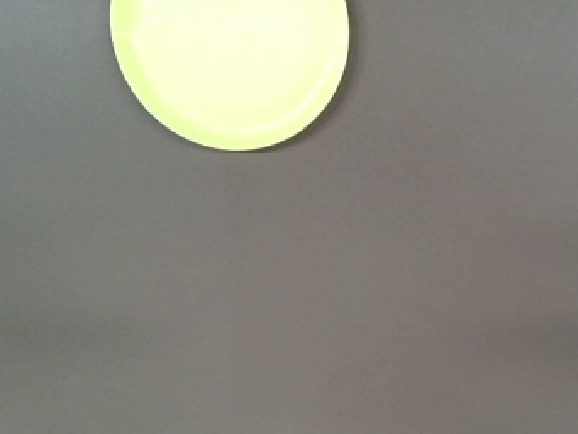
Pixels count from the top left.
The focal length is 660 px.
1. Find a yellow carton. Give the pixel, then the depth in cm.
not found
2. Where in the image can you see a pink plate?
pink plate not visible
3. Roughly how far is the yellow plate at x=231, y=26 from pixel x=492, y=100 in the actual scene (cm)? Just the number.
22.0
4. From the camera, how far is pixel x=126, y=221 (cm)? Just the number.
60.1
